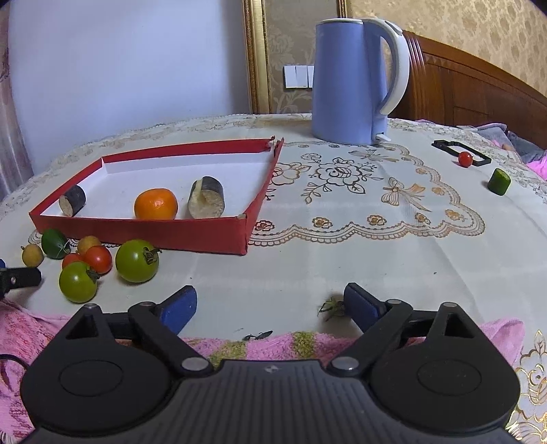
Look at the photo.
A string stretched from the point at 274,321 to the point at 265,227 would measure 9.9 centimeters.
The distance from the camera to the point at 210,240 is 19.5 centimeters.
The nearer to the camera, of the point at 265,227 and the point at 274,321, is the point at 274,321.
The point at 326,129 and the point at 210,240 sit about 33.0 centimeters from each other.
